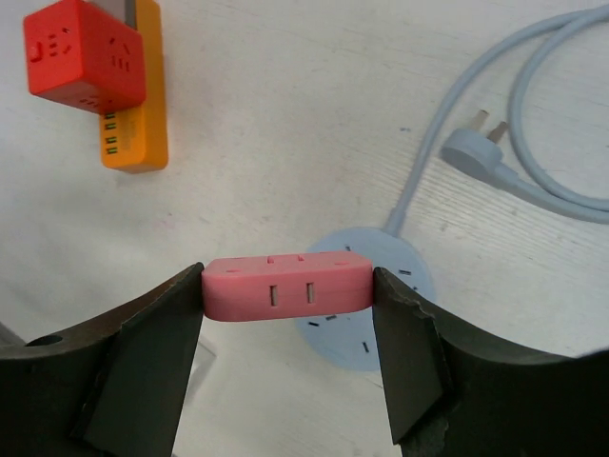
**Question:** Would the gripper still be short of the red cube plug after advancing 90 mm in the direction it points? (yes/no)
**Answer:** yes

**Question:** How far should you strafe to line up with the red cube plug in mm?
**Answer:** 149 mm to the left

**Question:** what's the side-to-side gap from the fingers to the pink plug adapter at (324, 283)
Use mm.
**Answer:** 13 mm to the right

